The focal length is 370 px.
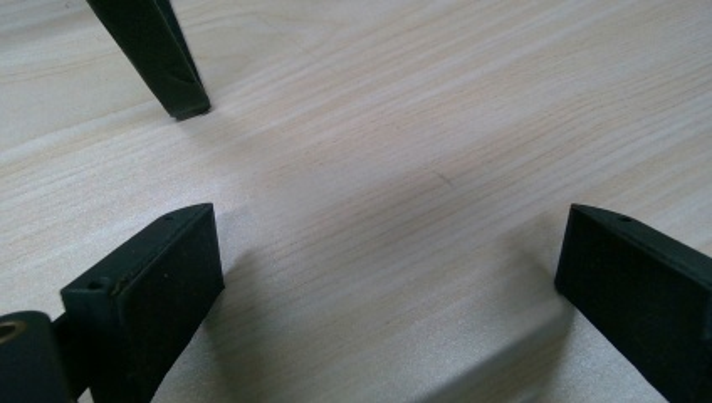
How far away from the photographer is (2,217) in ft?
0.434

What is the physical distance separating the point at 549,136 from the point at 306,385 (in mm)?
133

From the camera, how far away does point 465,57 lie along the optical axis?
17.2 cm

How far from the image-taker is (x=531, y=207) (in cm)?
13.5

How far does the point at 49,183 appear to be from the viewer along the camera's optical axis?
0.139m

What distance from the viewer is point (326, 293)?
0.396 ft

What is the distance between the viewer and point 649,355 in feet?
0.226

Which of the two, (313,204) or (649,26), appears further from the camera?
(649,26)

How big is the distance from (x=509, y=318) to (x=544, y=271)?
22mm

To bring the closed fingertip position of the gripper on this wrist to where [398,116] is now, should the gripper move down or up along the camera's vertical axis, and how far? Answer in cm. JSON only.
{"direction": "up", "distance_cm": 4.4}

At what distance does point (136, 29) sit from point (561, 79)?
0.172 meters

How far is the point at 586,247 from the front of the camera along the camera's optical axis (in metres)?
0.083

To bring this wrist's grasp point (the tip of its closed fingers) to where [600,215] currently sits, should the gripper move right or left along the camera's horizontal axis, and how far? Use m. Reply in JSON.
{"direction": "right", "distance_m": 0.046}

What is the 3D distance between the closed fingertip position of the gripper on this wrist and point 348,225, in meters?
0.022

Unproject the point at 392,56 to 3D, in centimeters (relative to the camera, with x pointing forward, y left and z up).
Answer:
(17.2, -1.7, 6.9)

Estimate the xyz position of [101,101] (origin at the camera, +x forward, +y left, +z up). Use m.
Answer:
(0.158, 0.111, 0.044)

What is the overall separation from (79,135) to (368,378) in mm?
149

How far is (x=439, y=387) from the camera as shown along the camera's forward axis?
0.108m

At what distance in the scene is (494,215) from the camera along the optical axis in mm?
134

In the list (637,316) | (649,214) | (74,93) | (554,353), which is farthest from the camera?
(74,93)

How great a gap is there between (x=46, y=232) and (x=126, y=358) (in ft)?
0.319

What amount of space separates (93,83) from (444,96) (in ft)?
0.517

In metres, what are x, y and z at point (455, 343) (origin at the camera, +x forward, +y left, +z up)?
(0.113, -0.031, -0.044)

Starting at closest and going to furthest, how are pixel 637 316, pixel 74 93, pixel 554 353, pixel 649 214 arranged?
pixel 637 316 < pixel 554 353 < pixel 649 214 < pixel 74 93

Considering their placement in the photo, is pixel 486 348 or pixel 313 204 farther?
pixel 313 204

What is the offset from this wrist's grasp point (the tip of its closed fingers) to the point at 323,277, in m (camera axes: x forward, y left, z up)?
(0.010, 0.021, -0.018)

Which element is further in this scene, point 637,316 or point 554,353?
point 554,353
